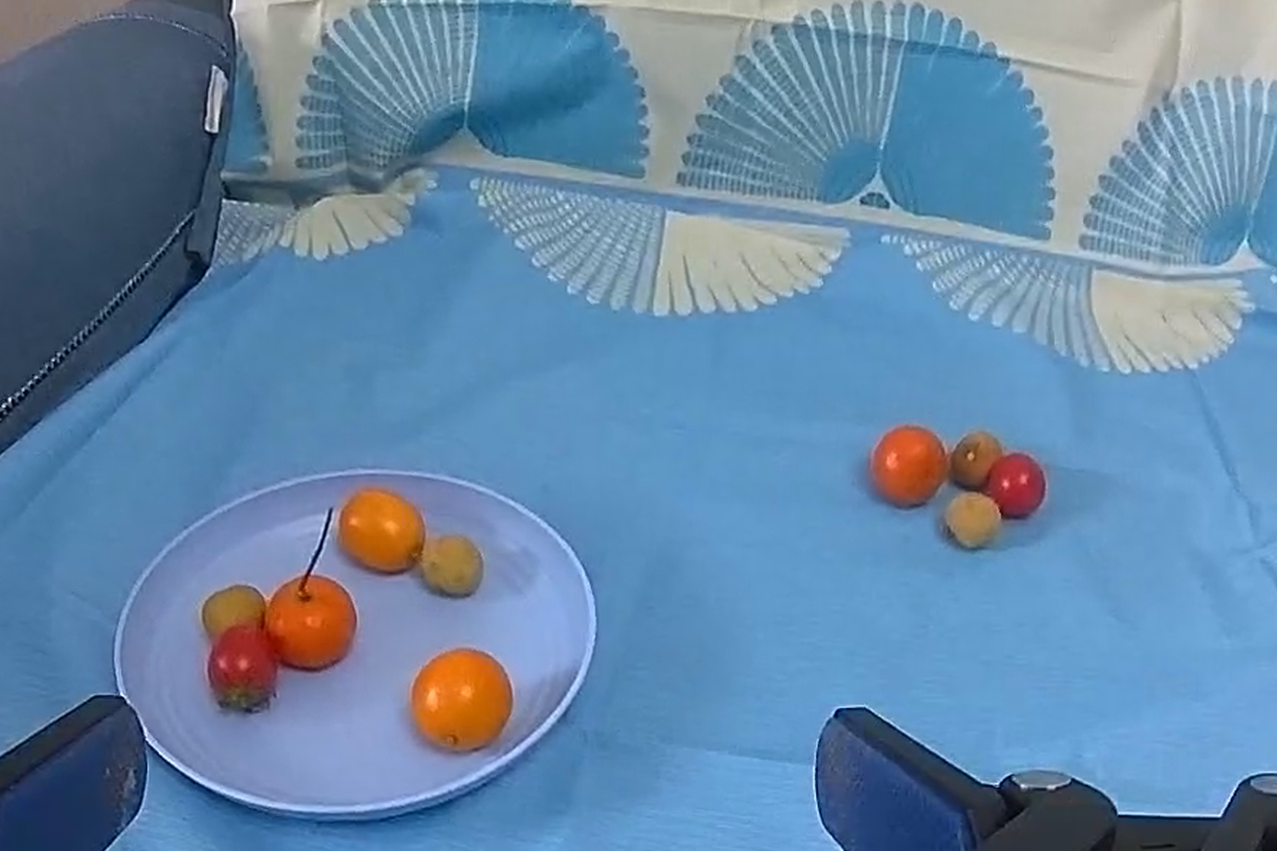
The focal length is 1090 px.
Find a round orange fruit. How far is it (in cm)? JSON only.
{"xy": [458, 692], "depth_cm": 37.5}
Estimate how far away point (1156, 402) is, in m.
0.53
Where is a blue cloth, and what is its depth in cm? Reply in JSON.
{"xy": [1260, 569], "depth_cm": 41.8}
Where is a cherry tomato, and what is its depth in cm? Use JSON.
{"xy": [1019, 484], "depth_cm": 46.2}
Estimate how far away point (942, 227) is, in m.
0.67
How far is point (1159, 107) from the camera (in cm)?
60.8
